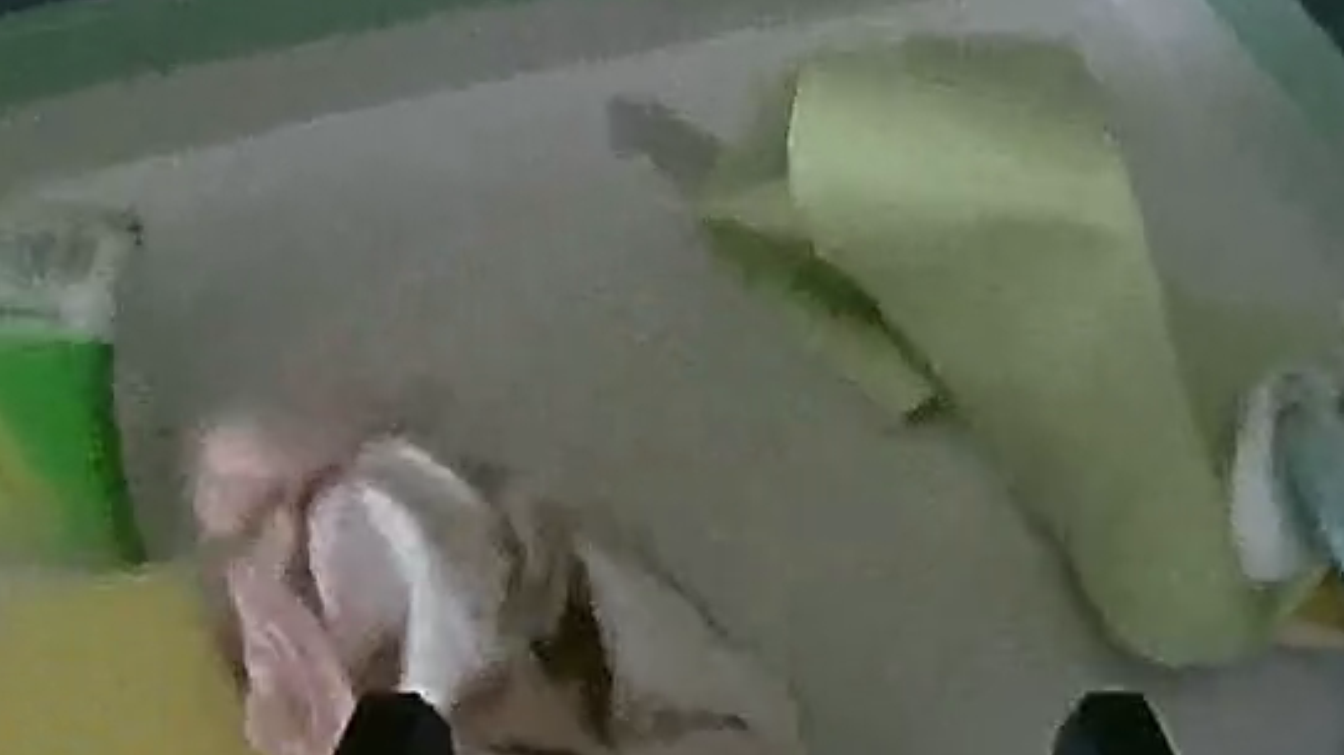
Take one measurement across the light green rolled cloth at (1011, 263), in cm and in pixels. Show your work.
Actual span: about 7.3 cm
Edge pixels: (809, 61), (1224, 476)
Span in pixels = sqrt((1224 - 809)^2 + (476 - 61)^2) = 587 px
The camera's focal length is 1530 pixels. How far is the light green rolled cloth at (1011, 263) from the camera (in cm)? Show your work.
Depth = focal length * actual span / span in pixels = 1530 * 7.3 / 587 = 19.0 cm
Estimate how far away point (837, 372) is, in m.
0.228
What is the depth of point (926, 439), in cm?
22.6
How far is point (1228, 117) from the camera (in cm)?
28.8
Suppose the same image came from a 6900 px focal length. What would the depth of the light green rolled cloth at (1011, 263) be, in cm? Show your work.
Depth = focal length * actual span / span in pixels = 6900 * 7.3 / 587 = 85.8 cm
